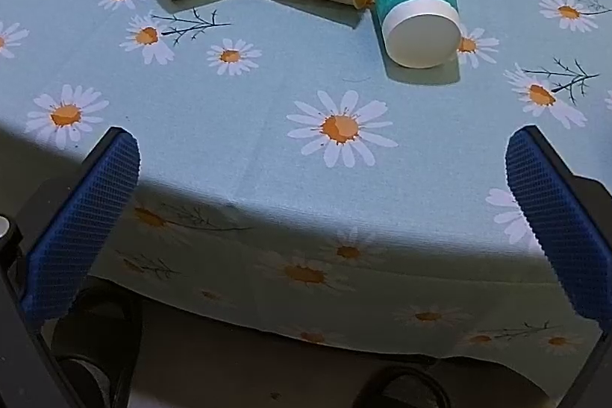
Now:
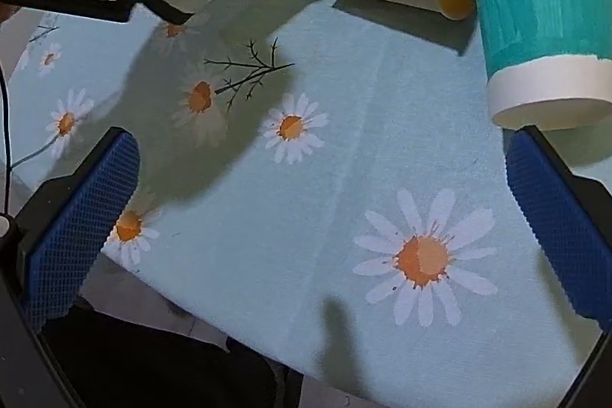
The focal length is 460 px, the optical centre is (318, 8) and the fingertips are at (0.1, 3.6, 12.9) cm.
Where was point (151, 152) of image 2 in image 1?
[98, 65]
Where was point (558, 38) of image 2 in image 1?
out of view
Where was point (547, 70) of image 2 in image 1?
[423, 3]
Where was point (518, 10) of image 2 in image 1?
out of view
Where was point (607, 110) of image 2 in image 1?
[453, 55]
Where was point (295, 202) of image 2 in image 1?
[237, 97]
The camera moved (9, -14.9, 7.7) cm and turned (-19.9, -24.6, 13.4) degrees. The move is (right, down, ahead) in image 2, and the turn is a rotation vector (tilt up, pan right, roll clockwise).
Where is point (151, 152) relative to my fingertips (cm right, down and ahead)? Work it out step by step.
Match in image 1: (98, 65)
Lens distortion: large, but it has little effect on this depth
Without the rotation = (98, 65) rotated by (19.9, 24.6, -13.4) degrees = (309, -72)
Disparity in y = -72 − 152 = -224 px
Pixels from centre = -72 − 8 = -80 px
Depth = (focal length × move down − pixels from centre × move ahead) ÷ disparity = (460 × (-14.9) − (-80) × 7.7) ÷ (-224) = (-6854 − (-616)) ÷ (-224) = -6238 ÷ (-224) = 27.8 cm
Right of the camera ≈ -11.0 cm
Down from the camera ≈ 9.5 cm
From the fingertips = (right, down, depth) − fingertips = (-11.0, 9.5, 27.8) − (0.1, 3.6, 12.9) = (-11.1, 5.9, 14.9) cm
Between the fingers? no
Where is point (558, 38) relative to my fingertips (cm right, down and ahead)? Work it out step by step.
Match in image 1: out of view, so can't triangulate
Depth ≈ 15.0 cm
Right of the camera ≈ 8.7 cm
Down from the camera ≈ 1.1 cm
From the fingertips = (right, down, depth) − fingertips = (8.7, 1.1, 15.0) − (0.1, 3.6, 12.9) = (8.6, -2.5, 2.1) cm
Between the fingers? no
